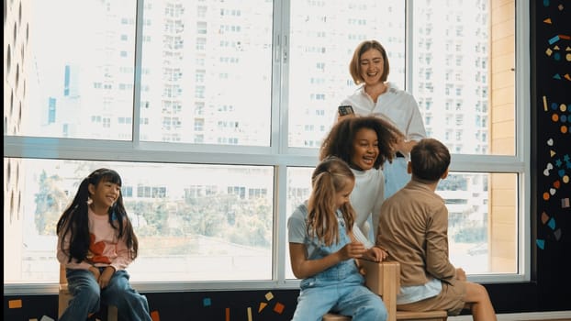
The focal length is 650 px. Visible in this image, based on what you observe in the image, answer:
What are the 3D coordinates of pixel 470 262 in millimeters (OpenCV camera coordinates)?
(1137, 629, 3969)

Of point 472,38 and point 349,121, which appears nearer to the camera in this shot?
point 349,121

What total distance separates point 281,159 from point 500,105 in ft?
4.91

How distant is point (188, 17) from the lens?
3551 millimetres

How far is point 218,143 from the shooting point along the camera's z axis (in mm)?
3572

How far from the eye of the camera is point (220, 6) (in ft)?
11.8

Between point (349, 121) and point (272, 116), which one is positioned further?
point (272, 116)

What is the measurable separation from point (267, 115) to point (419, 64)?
3.27 feet

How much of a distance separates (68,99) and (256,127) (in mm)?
1017

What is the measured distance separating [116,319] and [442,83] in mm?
2349

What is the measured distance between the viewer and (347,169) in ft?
8.17

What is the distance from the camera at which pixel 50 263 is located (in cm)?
330

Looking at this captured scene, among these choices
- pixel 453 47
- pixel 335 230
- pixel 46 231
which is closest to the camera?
pixel 335 230

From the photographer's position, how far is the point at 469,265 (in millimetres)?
3965

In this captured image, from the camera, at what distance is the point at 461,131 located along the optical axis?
3980 mm

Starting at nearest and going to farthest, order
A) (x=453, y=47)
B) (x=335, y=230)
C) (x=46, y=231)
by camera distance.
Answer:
(x=335, y=230) → (x=46, y=231) → (x=453, y=47)

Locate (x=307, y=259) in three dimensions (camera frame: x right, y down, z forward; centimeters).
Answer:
(9, 38, 249)

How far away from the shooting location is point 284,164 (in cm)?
362

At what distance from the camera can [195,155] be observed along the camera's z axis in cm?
349

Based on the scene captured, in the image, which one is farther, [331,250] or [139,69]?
[139,69]

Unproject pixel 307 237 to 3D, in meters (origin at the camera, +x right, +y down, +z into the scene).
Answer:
(0.08, 0.29, 2.47)

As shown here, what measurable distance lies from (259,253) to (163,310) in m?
0.60

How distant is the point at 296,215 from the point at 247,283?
1.19 meters
